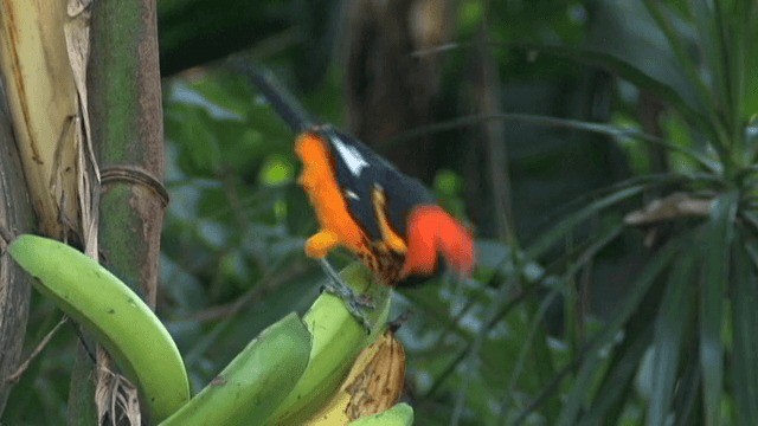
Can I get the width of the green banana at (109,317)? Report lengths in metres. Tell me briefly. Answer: Around 0.04 m across.
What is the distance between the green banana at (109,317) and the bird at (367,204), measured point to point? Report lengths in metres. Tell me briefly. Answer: Somewhere around 0.31 m.
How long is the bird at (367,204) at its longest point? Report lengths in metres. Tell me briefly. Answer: About 0.22 m, I think.
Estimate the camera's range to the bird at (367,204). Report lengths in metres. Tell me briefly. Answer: Roughly 1.52 m.
